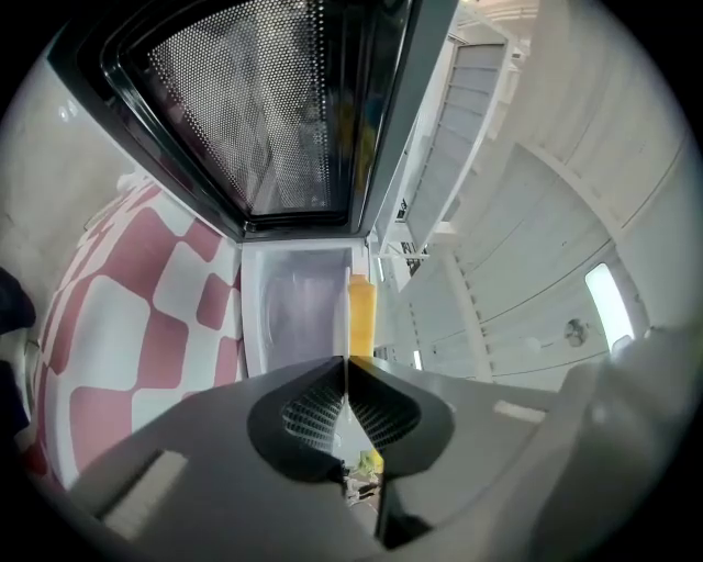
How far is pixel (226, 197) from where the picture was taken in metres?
0.17 meters
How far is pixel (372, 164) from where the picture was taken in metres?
0.13 meters
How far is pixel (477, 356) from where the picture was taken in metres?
1.71 meters
